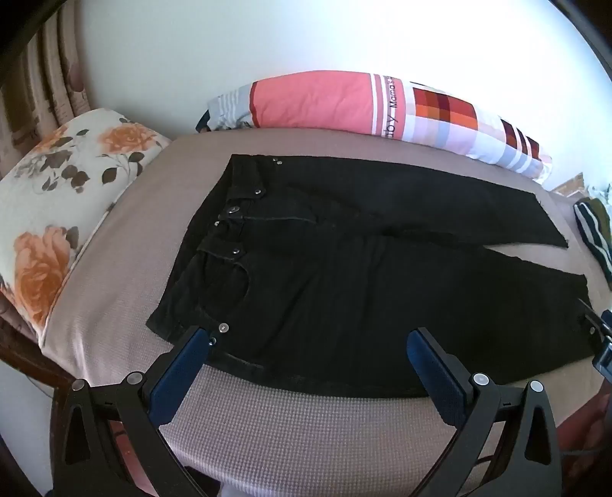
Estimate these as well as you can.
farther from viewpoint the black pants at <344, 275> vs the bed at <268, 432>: The black pants.
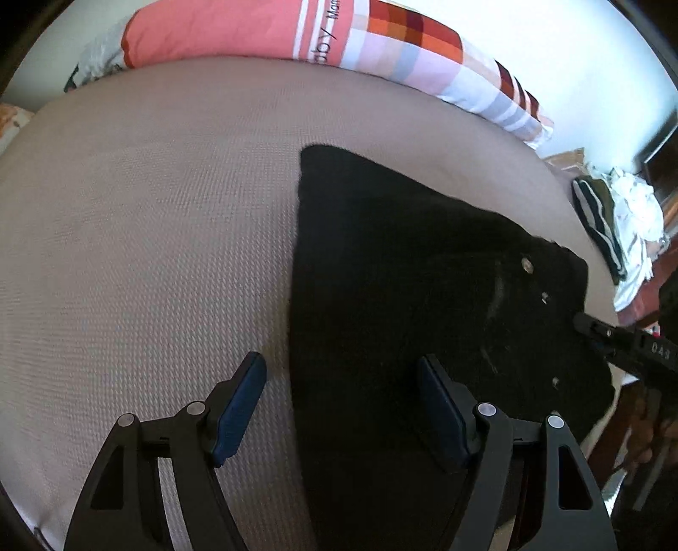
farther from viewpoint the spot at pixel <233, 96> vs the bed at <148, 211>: The spot at pixel <233, 96>.
